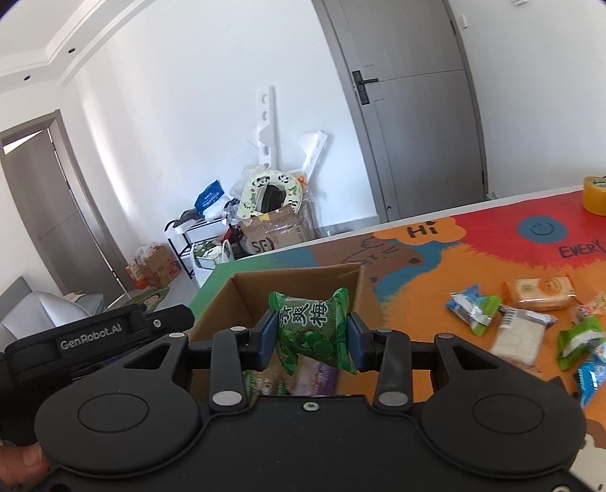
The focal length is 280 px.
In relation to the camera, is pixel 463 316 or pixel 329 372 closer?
pixel 329 372

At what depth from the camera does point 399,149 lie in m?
1.69

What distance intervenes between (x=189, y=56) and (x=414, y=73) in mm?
1503

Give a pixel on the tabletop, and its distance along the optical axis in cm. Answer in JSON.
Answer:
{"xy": [424, 273], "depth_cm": 37.1}

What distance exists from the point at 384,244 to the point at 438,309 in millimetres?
181

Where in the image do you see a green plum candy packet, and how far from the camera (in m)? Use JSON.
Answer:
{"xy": [312, 331], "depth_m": 0.124}

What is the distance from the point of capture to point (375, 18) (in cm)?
127.0

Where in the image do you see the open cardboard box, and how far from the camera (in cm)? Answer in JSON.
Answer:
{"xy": [295, 282], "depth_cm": 29.0}

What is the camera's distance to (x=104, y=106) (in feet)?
5.63

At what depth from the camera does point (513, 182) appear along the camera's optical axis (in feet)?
4.24

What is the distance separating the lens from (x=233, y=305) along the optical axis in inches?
12.13

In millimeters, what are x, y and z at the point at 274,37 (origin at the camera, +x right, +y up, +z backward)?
(-231, 1342, -1410)

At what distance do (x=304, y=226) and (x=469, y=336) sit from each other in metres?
1.58

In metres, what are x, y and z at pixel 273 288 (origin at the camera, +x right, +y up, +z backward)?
(-0.040, -0.040, -0.303)

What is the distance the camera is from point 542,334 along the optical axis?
19.4 centimetres

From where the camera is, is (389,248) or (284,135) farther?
(284,135)

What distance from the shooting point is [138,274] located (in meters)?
2.27

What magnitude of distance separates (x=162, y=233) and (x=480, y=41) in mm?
2770

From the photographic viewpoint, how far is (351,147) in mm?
1728

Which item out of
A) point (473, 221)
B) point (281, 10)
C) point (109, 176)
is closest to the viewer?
point (473, 221)
